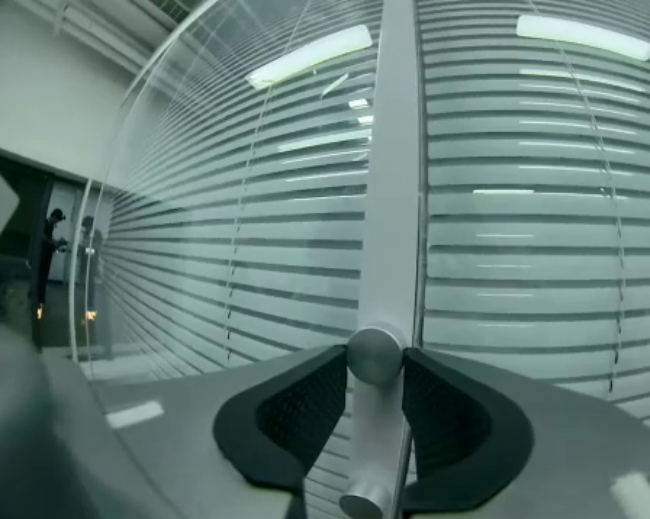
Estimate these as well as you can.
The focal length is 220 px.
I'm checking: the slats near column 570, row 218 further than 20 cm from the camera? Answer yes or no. No.
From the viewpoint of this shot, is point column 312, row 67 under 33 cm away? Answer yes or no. Yes.
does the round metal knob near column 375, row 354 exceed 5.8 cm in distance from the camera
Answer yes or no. Yes.
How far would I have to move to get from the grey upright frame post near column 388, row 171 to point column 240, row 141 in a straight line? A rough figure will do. Around 22 cm.
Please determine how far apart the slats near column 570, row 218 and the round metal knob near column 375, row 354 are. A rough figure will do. Around 15 cm.
